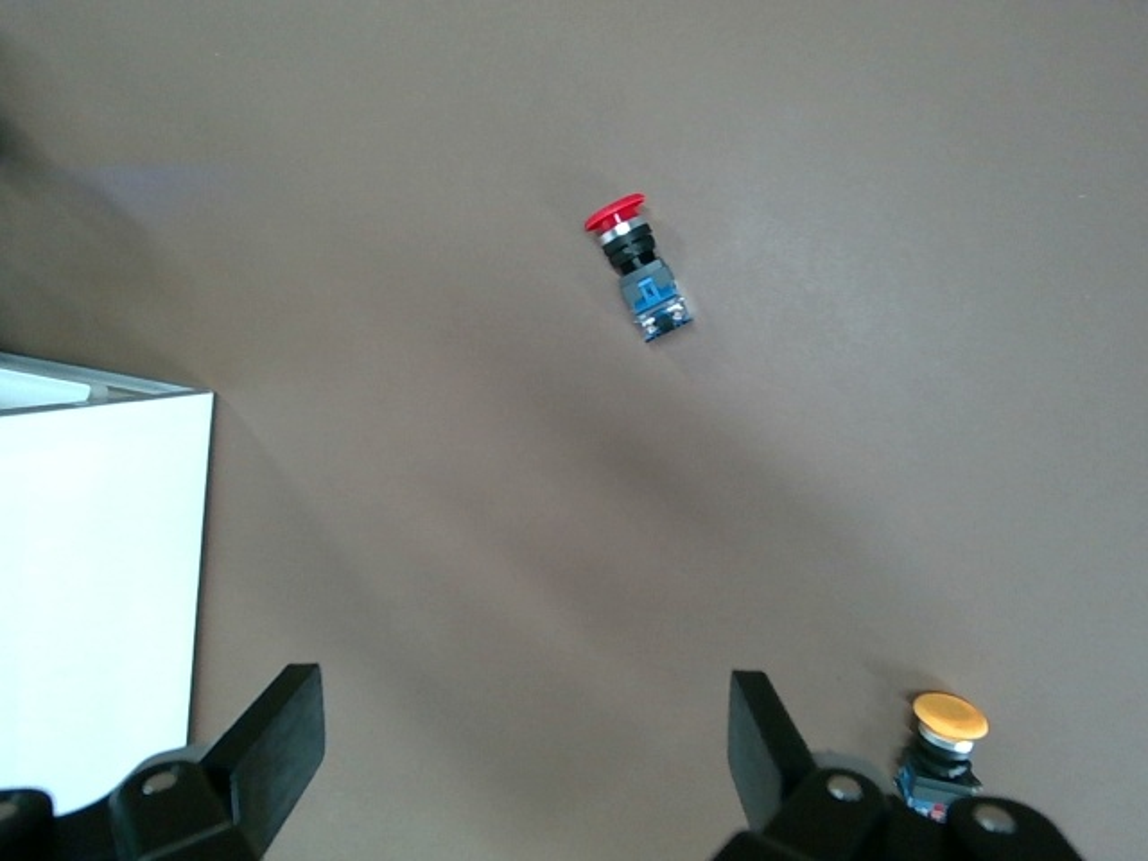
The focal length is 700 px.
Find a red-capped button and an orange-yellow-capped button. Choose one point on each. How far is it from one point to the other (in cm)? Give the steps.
Red-capped button: at (637, 269), depth ≈ 38.4 cm
Orange-yellow-capped button: at (942, 732), depth ≈ 39.5 cm
Offset in the image plane ≈ 31.6 cm
Depth offset = 39.5 − 38.4 = 1.1 cm
Total distance = √(offset in the image plane² + depth offset²) = √(31.6² + 1.1²) = 31.6 cm
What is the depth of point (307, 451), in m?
0.48
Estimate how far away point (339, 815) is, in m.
0.52
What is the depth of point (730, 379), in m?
0.42
